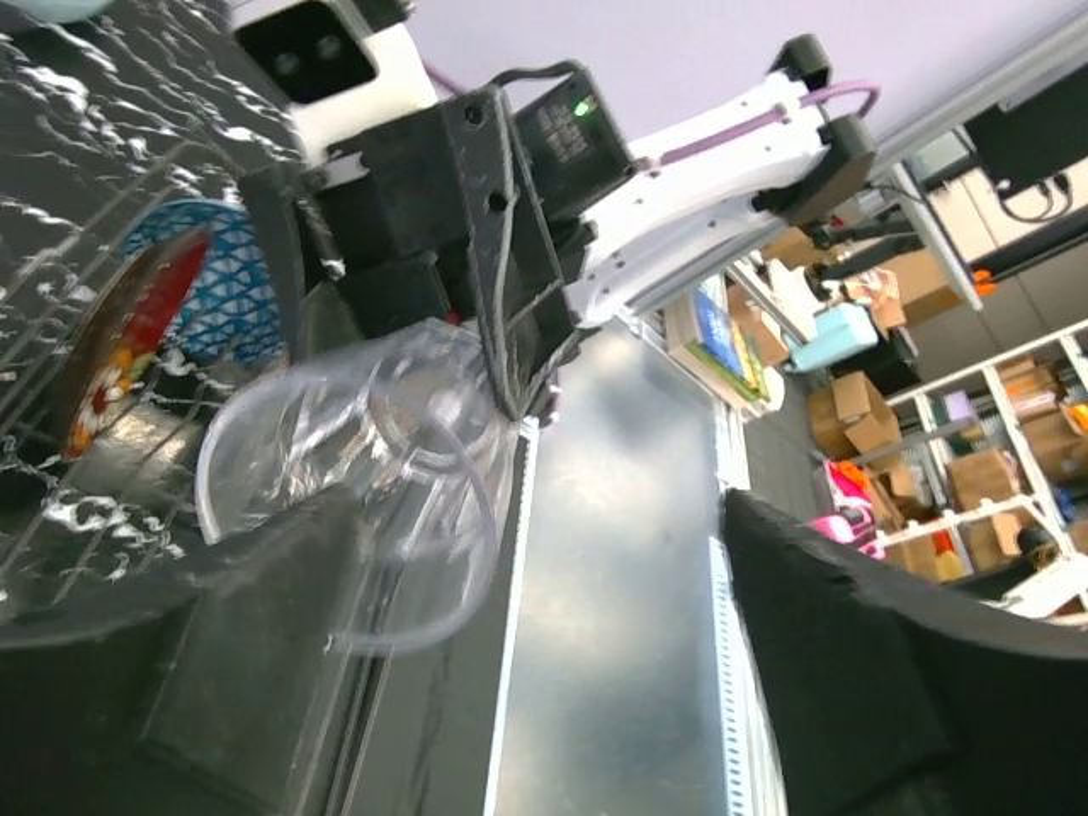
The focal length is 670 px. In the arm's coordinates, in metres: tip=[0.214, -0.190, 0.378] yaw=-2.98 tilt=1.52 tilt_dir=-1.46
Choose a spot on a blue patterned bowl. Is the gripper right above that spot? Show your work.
Blue patterned bowl: at (228, 313)
Going straight down, the gripper lands at: (93, 733)
Error right in the image ≈ -0.025 m (as if seen from straight overhead; perspective puts the point's pixel right of the landing spot)
Error up in the image ≈ 0.273 m
Image right, in the arm's axes = (cos(yaw), sin(yaw)) = (cos(-2.98), sin(-2.98)) = (-0.987, -0.161)
Image up, in the arm's axes = (-sin(yaw), cos(yaw)) = (0.161, -0.987)
Move = error right * image right + error up * image up = -0.025 * (-0.987, -0.161) + 0.273 * (0.161, -0.987) = (0.069, -0.265) m
Goal = tip + move = (0.214, -0.190) + (0.069, -0.265) = (0.283, -0.455) m
Length of the move = sqrt(0.069^2 + (-0.265)^2) = 0.274 m
Lined up (within 0.02 m)? 0.274 >= 0.02, so no
